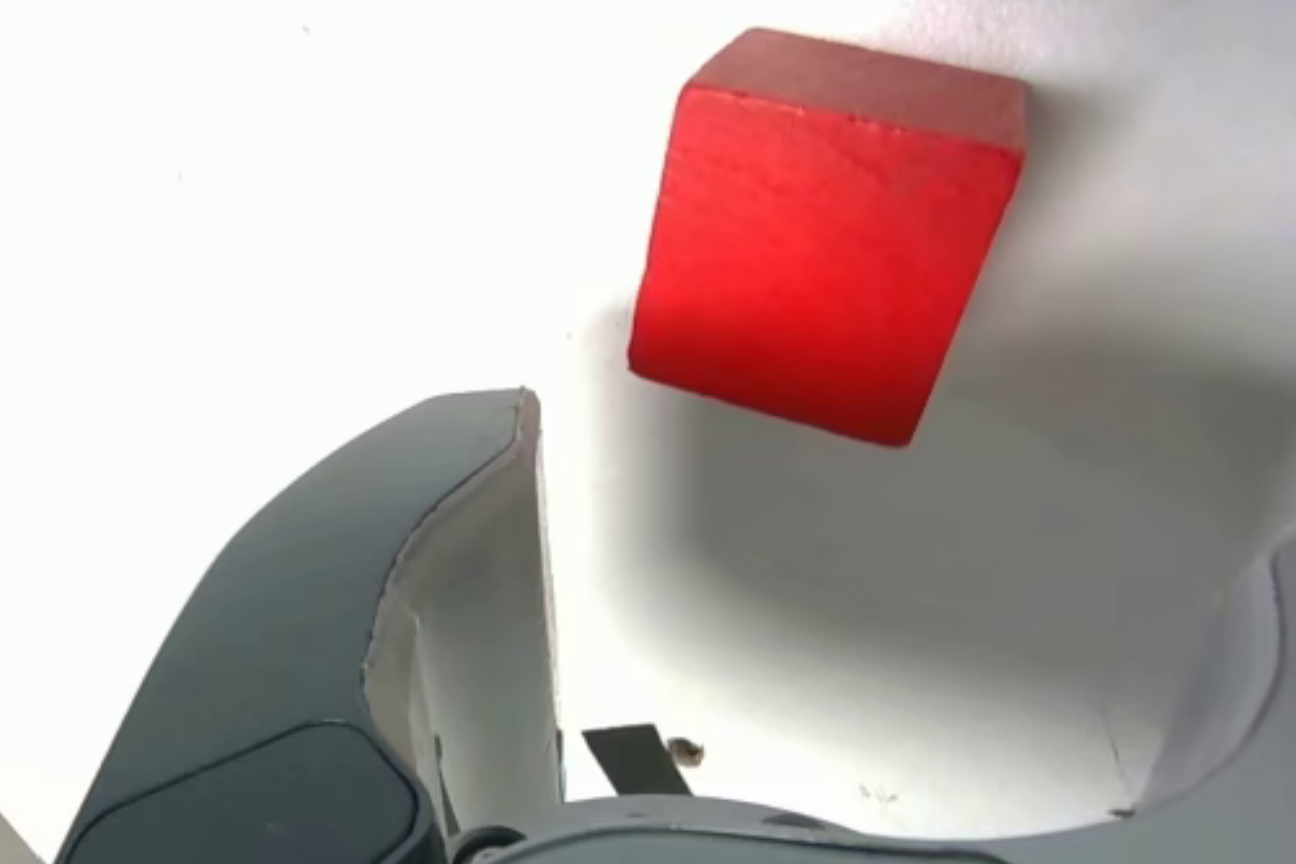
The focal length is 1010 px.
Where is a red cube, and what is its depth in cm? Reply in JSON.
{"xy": [829, 231], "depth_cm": 12.1}
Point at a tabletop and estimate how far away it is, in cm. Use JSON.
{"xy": [99, 208], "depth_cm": 21.3}
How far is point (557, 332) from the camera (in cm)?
18.9
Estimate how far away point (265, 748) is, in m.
0.08
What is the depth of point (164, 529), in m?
0.26
